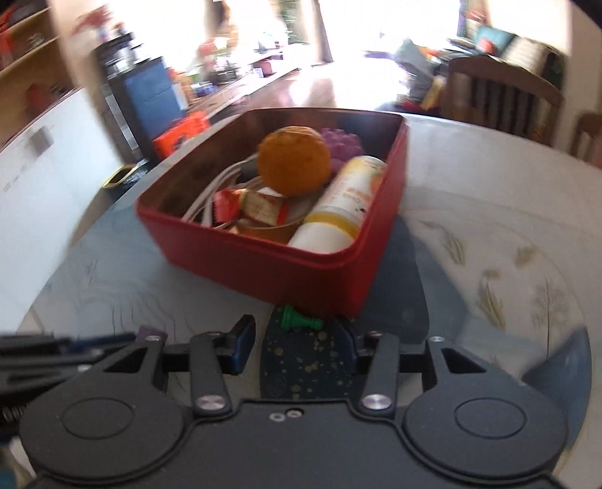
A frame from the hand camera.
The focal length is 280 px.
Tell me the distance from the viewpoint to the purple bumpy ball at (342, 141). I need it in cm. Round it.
~22 cm
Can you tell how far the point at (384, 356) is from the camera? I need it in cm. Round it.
~8 cm
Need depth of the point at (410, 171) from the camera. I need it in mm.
~260 mm
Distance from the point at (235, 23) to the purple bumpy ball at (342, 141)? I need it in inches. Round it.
~135 in
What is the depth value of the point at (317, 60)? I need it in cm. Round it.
~373 cm
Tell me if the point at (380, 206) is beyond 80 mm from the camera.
yes
